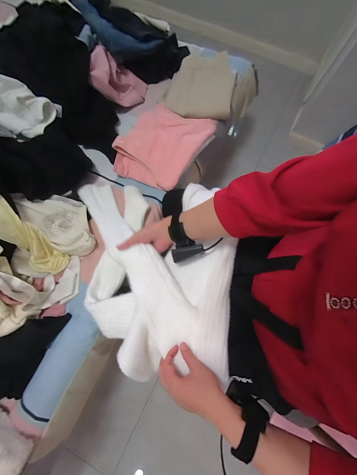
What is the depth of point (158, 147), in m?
0.635
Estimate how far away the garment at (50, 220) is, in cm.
56.1
